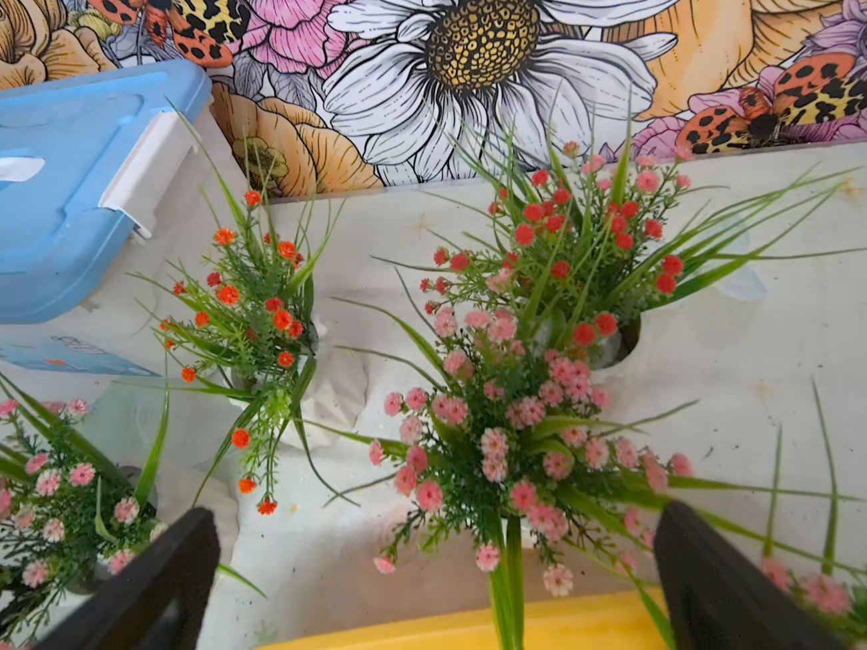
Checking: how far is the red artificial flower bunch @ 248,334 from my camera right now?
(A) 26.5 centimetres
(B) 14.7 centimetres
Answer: (A)
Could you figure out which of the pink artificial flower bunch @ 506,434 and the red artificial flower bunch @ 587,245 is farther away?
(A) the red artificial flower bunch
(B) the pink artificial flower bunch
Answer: (A)
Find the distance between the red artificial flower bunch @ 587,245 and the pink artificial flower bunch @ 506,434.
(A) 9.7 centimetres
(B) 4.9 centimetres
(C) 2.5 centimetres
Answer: (A)
